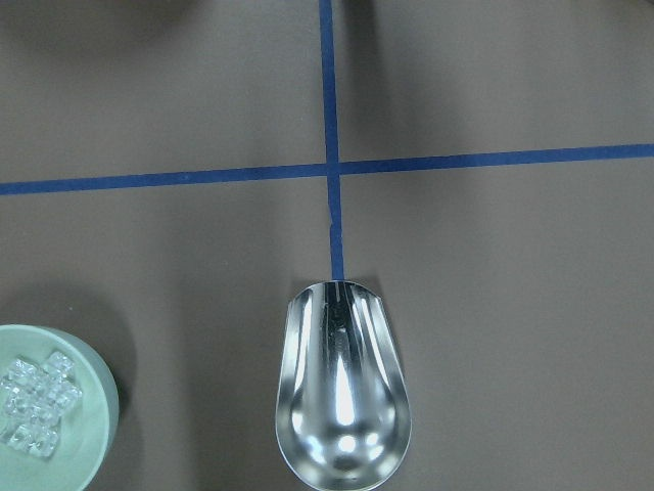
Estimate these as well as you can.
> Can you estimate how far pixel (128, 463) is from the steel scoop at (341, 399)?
That's roughly 0.190 metres.
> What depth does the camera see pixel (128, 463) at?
0.388 metres, roughly.
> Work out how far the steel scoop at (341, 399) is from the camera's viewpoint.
Roughly 0.350 metres from the viewpoint.
